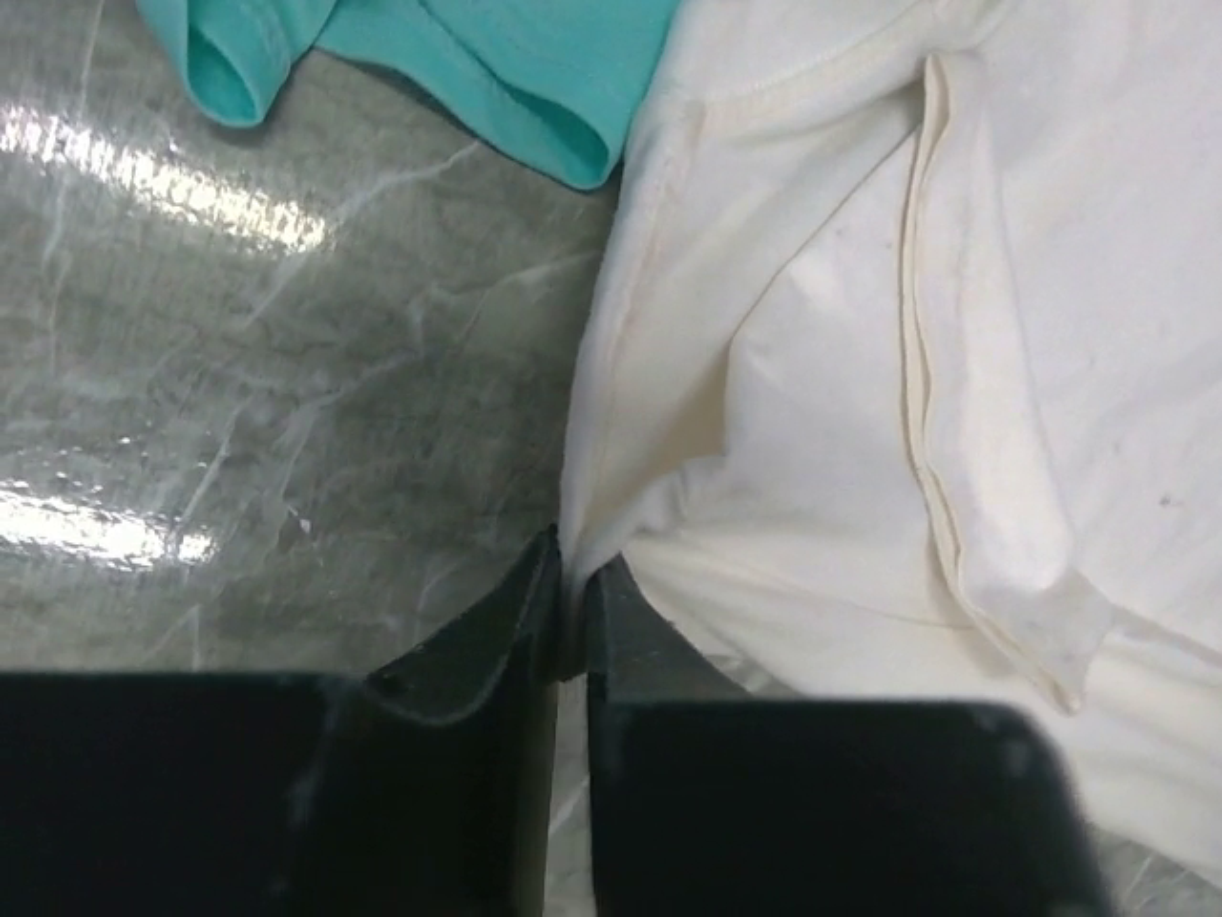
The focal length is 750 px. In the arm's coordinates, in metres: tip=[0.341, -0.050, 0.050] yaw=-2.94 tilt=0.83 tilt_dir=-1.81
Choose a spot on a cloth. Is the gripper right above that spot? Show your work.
Cloth: pixel (892, 444)
Where the gripper would land: (519, 513)
Gap right in the image ≈ 0.104 m
Gap up in the image ≈ 0.014 m
Image right, in the arm's axes = (cos(yaw), sin(yaw)) = (cos(-2.94), sin(-2.94)) = (-0.980, -0.200)
Image up, in the arm's axes = (-sin(yaw), cos(yaw)) = (0.200, -0.980)
Move = gap right × image right + gap up × image up = 0.104 × (-0.980, -0.200) + 0.014 × (0.200, -0.980) = (-0.099, -0.035) m
Target = tip + move = (0.341, -0.050) + (-0.099, -0.035) = (0.242, -0.085) m
Length of the move = √((-0.099)² + (-0.035)²) = 0.105 m
Lined up (within 0.02 m)? 0.105 ≥ 0.02, so no
